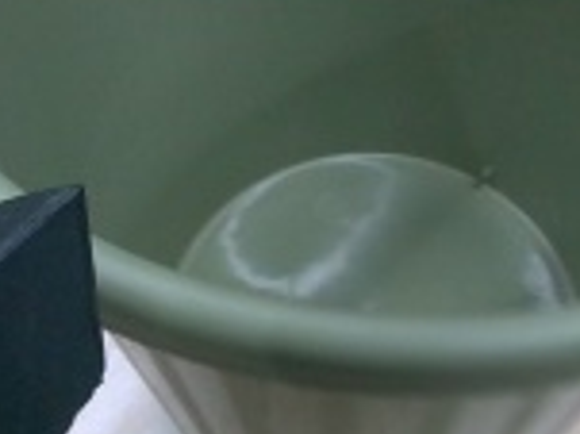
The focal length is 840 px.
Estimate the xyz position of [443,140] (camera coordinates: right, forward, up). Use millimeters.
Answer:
(58, 307, 29)

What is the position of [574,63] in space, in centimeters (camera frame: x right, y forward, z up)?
(9.4, 26.4, 5.1)

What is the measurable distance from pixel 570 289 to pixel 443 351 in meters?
0.168

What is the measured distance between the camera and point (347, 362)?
135mm

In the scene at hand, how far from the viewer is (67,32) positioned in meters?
0.242

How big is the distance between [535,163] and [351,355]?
0.583 feet

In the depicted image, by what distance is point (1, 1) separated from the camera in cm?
22.3

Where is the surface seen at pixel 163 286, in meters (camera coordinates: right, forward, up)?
(-0.018, 0.132, -0.010)

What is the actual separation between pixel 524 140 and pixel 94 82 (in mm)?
145

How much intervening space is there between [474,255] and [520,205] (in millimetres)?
26

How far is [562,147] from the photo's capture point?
278mm

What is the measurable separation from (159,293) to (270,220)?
0.181 meters

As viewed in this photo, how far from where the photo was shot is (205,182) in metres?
0.302

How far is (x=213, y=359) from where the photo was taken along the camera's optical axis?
132 millimetres

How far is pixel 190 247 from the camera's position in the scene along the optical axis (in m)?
0.307

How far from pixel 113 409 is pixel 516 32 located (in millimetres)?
200

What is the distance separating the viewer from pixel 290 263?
0.305 metres

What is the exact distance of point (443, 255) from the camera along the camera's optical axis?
29.9cm
